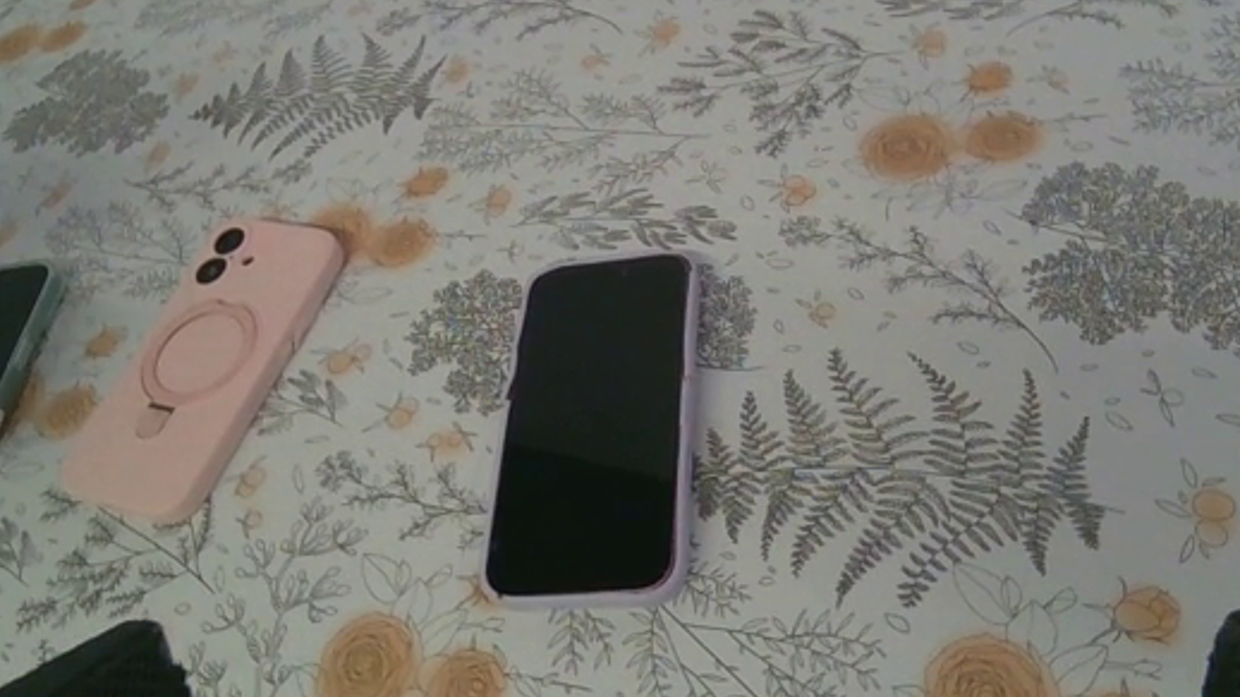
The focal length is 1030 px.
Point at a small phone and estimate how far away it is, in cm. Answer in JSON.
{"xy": [590, 525], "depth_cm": 36.8}
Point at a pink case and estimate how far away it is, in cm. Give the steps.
Pixel: (173, 417)
Edges: (119, 509), (286, 224)
Size in the image = sqrt((286 - 119)^2 + (509 - 224)^2) = 330 px
Physical size: about 14.9 cm
Depth = focal length * physical size / size in the image = 1030 * 14.9 / 330 = 46.5 cm
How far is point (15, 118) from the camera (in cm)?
63.4
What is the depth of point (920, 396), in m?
0.383
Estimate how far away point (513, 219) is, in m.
0.484
